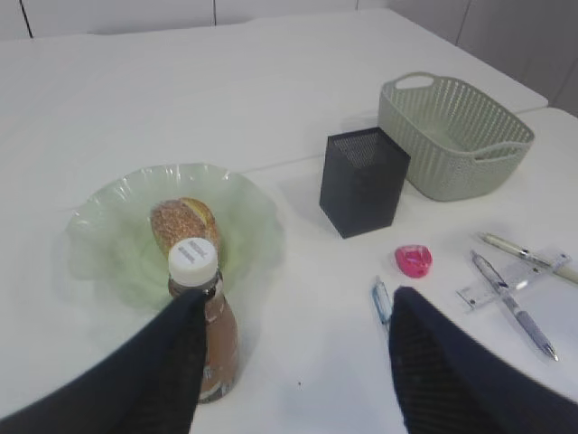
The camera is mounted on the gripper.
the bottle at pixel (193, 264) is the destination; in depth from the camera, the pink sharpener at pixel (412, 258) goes closer
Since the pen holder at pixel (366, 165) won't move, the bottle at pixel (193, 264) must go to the right in the image to meet it.
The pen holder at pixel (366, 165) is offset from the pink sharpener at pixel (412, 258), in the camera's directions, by 4.9 cm left, 10.7 cm up and 2.0 cm forward.
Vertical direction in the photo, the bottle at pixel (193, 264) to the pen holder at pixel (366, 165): up.
